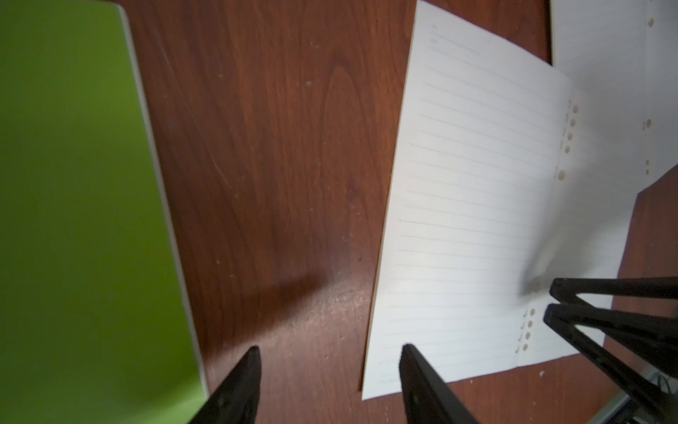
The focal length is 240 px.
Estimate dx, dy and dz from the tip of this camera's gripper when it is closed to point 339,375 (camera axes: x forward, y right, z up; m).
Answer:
(0.039, 0.003, -0.034)

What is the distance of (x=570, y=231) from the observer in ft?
0.68

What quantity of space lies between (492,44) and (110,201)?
0.21 meters

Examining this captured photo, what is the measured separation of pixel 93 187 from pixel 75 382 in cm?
6.9

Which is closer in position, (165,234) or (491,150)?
(165,234)

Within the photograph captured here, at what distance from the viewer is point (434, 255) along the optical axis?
0.15 metres

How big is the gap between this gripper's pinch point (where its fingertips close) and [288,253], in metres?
0.04

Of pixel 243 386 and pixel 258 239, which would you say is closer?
pixel 243 386

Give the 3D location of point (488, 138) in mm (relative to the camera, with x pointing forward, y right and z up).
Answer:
(156, 102, 47)

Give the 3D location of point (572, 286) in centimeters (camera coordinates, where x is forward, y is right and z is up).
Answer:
(16.9, 17.0, -4.8)

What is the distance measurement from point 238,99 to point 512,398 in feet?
0.97

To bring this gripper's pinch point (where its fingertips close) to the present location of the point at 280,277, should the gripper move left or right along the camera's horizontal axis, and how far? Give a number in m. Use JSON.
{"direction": "left", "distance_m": 0.027}

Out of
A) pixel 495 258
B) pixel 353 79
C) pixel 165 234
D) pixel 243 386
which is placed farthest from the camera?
pixel 495 258

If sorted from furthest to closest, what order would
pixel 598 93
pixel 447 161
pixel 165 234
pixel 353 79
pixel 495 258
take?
pixel 598 93
pixel 495 258
pixel 447 161
pixel 353 79
pixel 165 234

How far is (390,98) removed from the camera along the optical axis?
4.97 inches

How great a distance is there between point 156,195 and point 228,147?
32 mm

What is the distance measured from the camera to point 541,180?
18.2 centimetres

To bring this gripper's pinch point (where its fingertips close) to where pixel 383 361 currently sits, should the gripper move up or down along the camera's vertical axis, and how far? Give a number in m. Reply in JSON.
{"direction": "down", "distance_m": 0.033}

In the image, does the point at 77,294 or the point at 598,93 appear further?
the point at 598,93

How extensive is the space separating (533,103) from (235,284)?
0.22m

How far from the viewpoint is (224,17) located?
9.4 cm

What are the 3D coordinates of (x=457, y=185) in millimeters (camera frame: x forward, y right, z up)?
(151, 78, 17)

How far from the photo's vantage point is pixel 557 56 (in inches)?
6.82

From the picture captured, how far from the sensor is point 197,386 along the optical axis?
0.343 feet

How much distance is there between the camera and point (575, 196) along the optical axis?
203mm

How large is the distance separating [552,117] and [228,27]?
22.3 cm

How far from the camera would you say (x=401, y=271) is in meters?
0.14
